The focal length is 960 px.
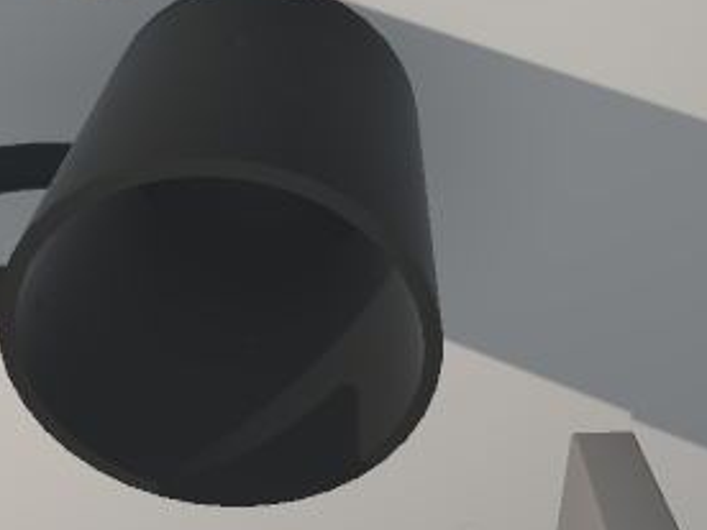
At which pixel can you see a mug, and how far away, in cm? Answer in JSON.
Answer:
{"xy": [206, 277], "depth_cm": 21.9}

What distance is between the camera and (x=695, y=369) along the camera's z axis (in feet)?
0.835

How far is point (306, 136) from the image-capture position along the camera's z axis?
0.469 ft

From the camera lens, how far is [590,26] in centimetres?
20.1

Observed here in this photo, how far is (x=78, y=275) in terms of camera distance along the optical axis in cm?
18.0

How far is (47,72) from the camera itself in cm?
20.8

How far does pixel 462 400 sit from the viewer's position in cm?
26.1

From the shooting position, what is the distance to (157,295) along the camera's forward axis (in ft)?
0.670

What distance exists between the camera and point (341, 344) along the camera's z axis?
0.194 meters
